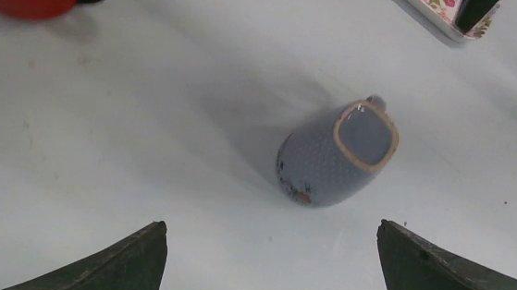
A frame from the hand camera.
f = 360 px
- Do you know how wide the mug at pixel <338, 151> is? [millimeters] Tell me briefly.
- 56mm
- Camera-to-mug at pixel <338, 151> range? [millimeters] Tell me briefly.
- Somewhere near 218mm.
